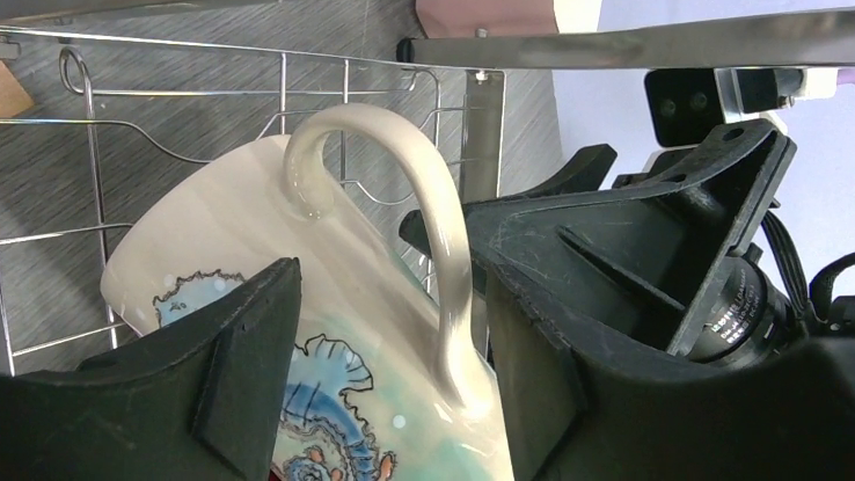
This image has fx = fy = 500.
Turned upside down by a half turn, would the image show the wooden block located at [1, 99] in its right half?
Yes
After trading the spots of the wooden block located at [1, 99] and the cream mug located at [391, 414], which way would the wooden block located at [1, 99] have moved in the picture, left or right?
Right
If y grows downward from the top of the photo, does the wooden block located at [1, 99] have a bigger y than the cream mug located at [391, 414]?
No
